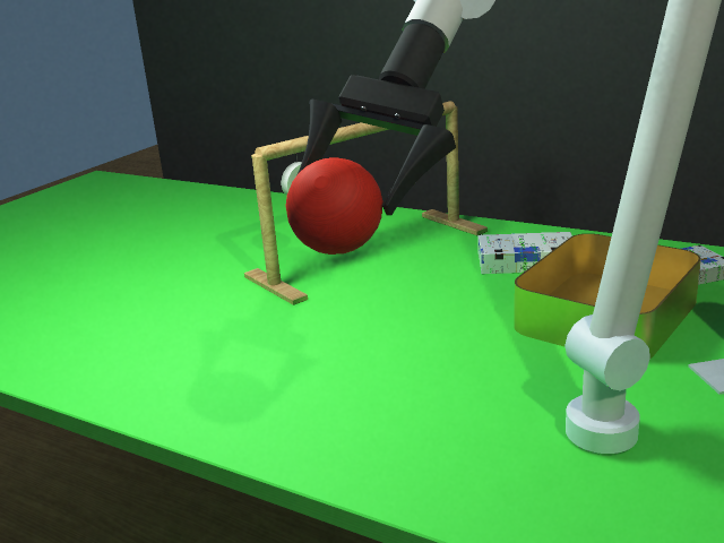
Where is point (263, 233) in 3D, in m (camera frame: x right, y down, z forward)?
(-0.166, -0.063, 1.318)

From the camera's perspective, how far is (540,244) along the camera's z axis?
4.500 ft

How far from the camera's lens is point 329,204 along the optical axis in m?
0.634

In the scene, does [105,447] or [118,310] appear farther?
[105,447]

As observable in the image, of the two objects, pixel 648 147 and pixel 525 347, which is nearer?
pixel 648 147

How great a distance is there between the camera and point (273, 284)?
1352mm

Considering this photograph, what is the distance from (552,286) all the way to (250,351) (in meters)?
0.494

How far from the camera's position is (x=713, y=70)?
1538 mm

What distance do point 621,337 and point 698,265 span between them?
40.6 centimetres

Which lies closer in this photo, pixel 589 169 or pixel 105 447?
pixel 589 169

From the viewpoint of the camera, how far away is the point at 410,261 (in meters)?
1.438

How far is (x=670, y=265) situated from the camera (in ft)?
4.076

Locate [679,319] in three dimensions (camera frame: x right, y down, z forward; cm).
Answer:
(46.3, 7.0, 115.0)

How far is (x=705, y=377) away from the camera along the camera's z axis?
101.6 cm

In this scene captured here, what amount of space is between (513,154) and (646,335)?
840 millimetres

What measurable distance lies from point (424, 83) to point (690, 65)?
264 mm

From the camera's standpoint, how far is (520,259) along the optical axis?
53.17 inches
